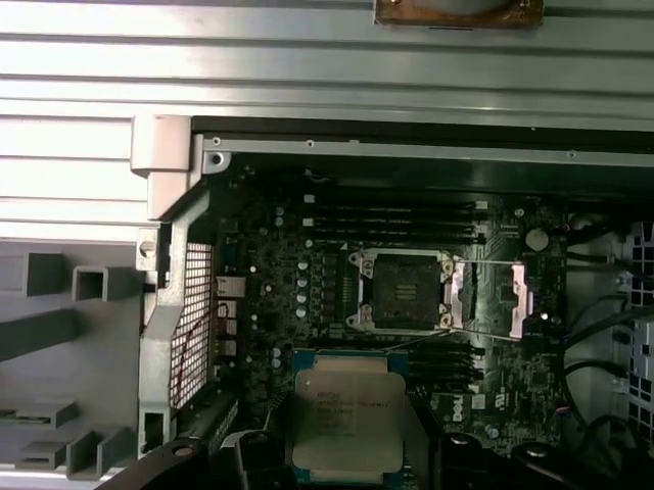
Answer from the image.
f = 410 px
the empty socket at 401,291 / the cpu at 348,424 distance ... 8.4 inches
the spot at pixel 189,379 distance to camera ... 11.0 inches
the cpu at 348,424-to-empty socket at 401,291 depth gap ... 8.0 inches
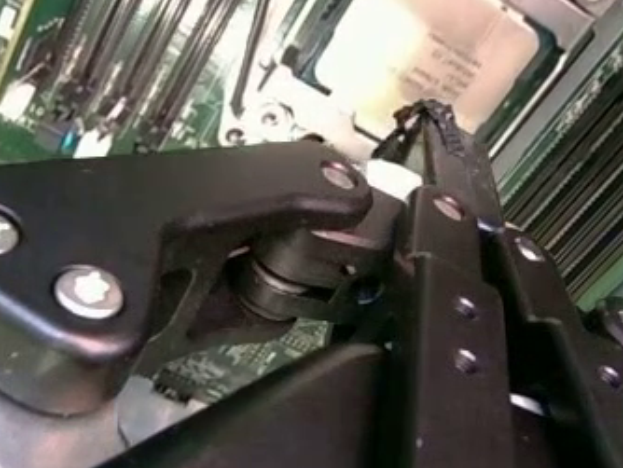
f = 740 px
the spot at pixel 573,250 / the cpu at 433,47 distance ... 3.0 inches
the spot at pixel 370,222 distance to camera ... 4.7 inches
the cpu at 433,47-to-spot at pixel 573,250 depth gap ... 1.4 inches
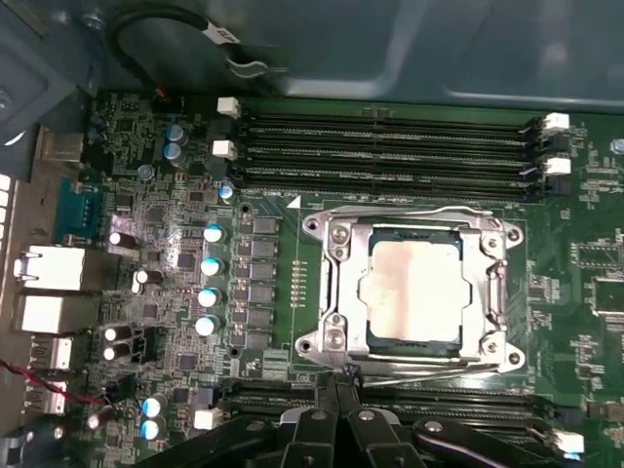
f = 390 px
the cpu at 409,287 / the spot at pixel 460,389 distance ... 2.0 inches
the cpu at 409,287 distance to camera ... 6.7 inches
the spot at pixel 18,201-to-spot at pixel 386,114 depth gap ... 1.5 inches
